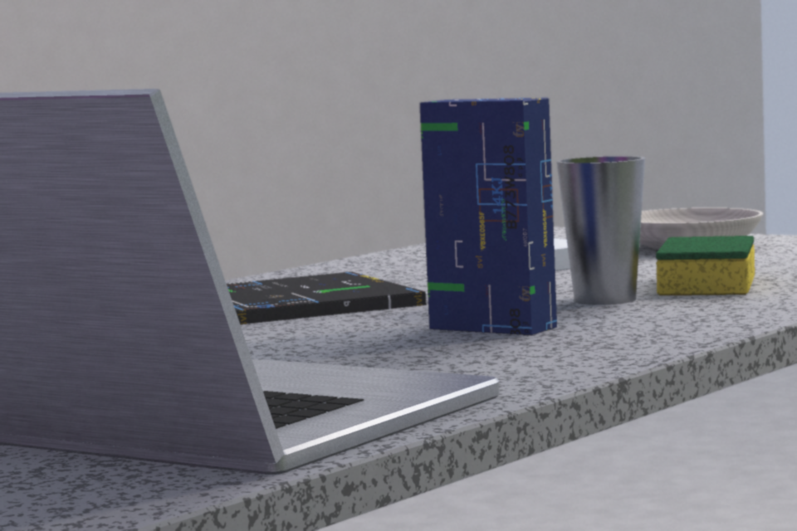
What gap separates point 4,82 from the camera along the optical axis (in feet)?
15.799

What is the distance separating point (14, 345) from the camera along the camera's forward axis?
107.3 centimetres

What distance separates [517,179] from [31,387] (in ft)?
1.510

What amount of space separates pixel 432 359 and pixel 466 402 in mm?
180

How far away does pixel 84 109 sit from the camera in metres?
0.949

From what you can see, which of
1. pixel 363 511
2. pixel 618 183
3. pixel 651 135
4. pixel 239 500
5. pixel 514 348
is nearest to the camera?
pixel 239 500

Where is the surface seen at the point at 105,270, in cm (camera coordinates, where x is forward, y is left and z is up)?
(100.2, 14.9, -0.2)

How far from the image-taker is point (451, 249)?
1.459 m

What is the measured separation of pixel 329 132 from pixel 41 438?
447.6 cm

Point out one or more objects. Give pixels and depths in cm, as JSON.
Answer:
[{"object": "box", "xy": [489, 215], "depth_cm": 143.6}, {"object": "bowl", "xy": [662, 231], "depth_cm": 185.4}]

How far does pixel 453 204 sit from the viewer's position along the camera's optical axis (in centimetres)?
145.2

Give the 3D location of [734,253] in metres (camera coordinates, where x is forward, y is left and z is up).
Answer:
(1.580, -0.270, 0.010)

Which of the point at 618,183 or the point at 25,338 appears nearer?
the point at 25,338

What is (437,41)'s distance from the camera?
5.832 meters

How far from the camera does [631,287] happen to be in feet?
5.152

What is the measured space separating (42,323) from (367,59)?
4.633 meters

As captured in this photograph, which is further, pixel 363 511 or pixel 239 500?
pixel 363 511

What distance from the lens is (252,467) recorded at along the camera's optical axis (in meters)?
1.022
